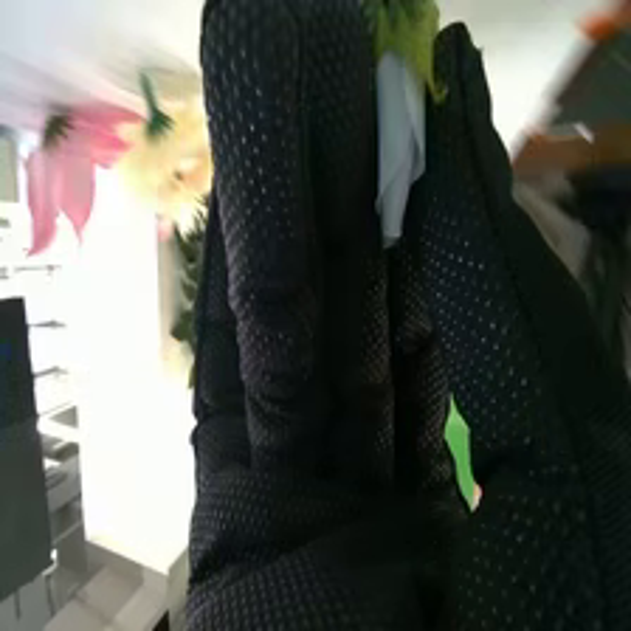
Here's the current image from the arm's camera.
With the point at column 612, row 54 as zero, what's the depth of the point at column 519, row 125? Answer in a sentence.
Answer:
The point at column 519, row 125 is farther by 7.3 cm.
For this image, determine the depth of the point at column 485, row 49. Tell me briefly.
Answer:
About 13.1 cm from the camera.
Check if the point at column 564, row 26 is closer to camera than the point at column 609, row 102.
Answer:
Yes.
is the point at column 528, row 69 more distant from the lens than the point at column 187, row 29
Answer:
Yes.
